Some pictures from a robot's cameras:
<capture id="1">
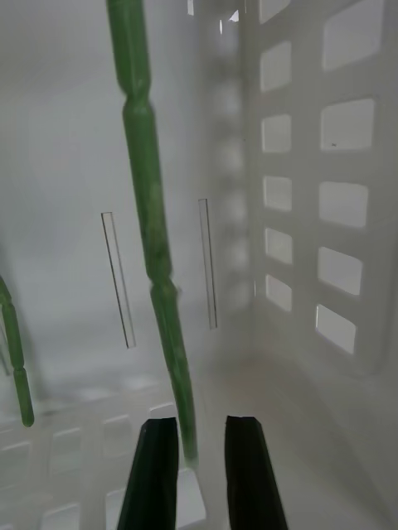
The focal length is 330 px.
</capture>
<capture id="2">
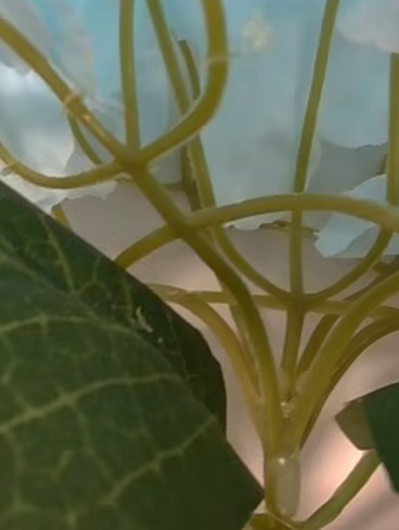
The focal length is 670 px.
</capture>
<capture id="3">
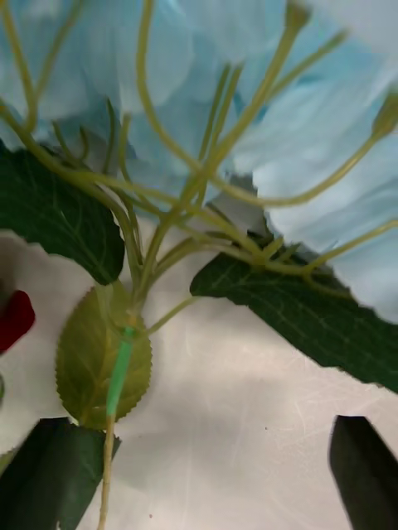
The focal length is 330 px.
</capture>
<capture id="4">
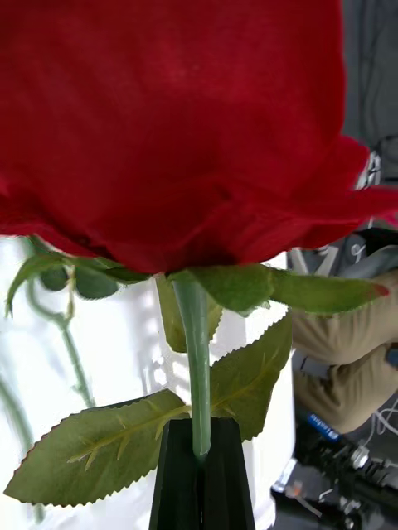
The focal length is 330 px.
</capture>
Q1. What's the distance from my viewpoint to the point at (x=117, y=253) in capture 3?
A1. The distance between the lens and the point at (x=117, y=253) in capture 3 is 0.099 metres.

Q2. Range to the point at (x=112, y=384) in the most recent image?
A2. The estimated depth of the point at (x=112, y=384) in the most recent image from the camera is 0.286 metres.

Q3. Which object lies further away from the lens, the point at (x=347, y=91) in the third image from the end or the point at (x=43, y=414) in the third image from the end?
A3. Of the point at (x=347, y=91) in the third image from the end and the point at (x=43, y=414) in the third image from the end, the one farther from the camera is the point at (x=347, y=91) in the third image from the end.

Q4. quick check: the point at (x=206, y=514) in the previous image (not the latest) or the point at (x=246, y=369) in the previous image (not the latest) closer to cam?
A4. Weighing the point at (x=206, y=514) in the previous image (not the latest) against the point at (x=246, y=369) in the previous image (not the latest) for camera distance, the nearer is the point at (x=246, y=369) in the previous image (not the latest).

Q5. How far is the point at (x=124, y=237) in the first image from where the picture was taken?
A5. The point at (x=124, y=237) in the first image appears at a camera distance of 0.162 metres.

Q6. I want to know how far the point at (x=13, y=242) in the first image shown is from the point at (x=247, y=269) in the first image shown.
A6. The point at (x=247, y=269) in the first image shown lies at a distance from the point at (x=13, y=242) in the first image shown of about 0.121 metres.

